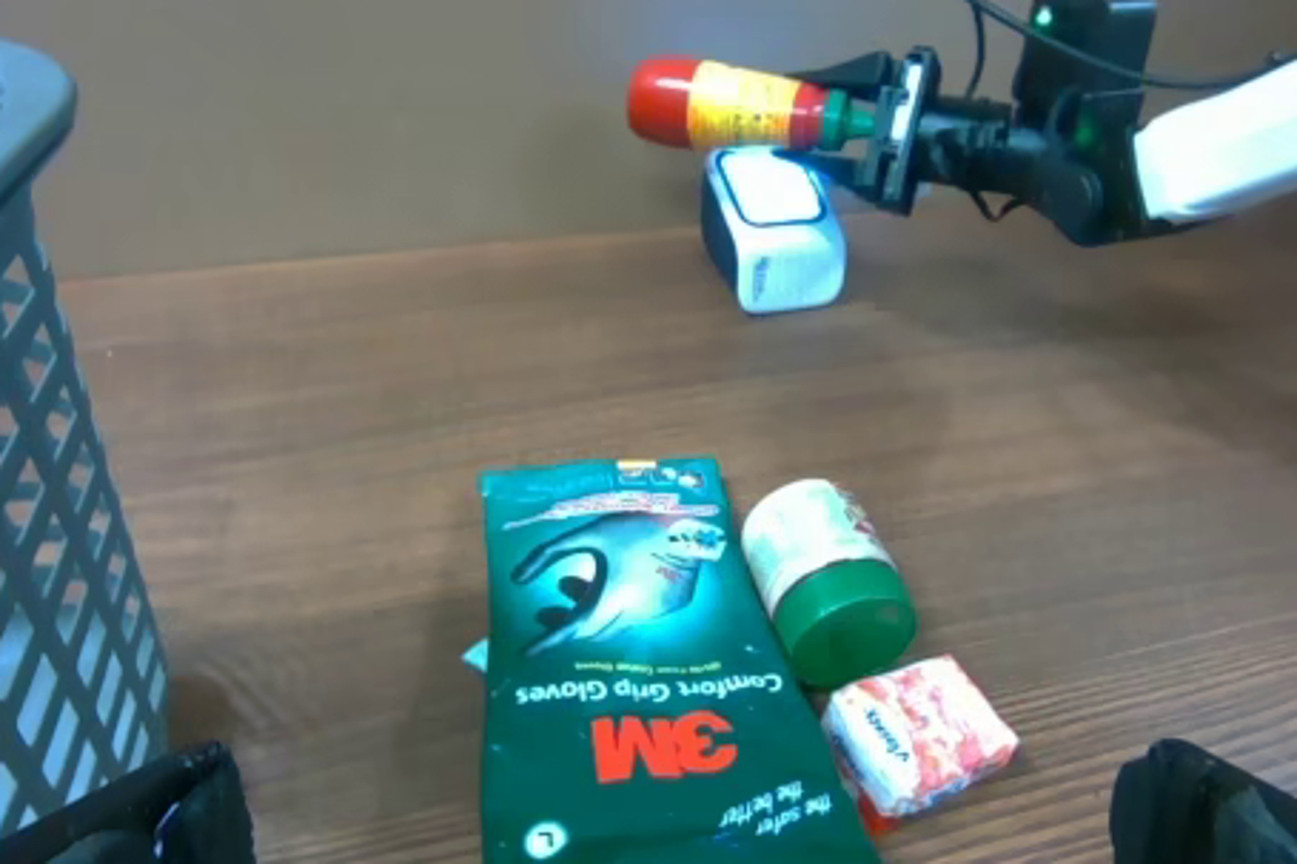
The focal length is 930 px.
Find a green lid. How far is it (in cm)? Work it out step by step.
Location: (848, 611)
Endpoints: (787, 648), (907, 594)
Size in the image = sqrt((907 - 787)^2 + (648 - 594)^2) = 132 px
Actual size ≈ 6.0 cm
Depth = focal length * actual size / size in the image = 930 * 6.0 / 132 = 42.3 cm
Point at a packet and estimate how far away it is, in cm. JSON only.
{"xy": [671, 819], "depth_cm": 33.7}
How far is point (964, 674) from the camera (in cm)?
46.5
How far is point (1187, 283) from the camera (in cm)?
78.8
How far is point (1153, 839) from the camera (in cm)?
9.3
